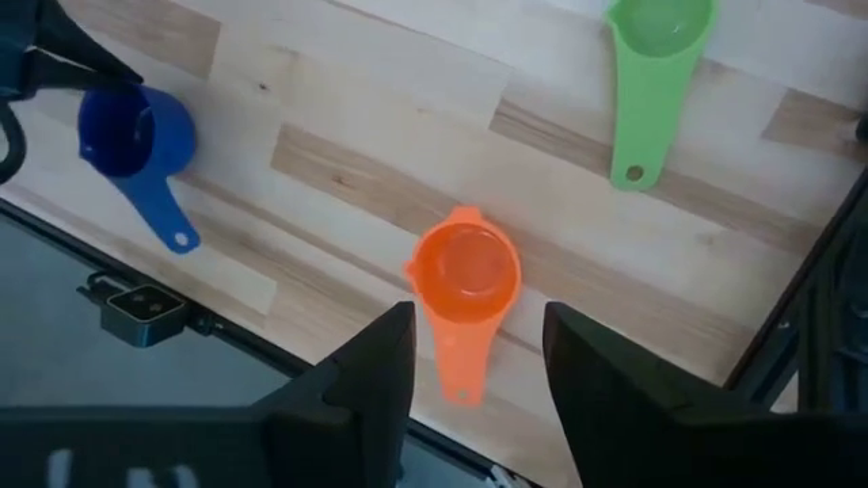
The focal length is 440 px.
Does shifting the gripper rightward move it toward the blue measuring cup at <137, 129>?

nope

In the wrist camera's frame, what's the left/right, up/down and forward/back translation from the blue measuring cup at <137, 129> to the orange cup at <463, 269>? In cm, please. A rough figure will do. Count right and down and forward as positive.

[+26, +11, -3]

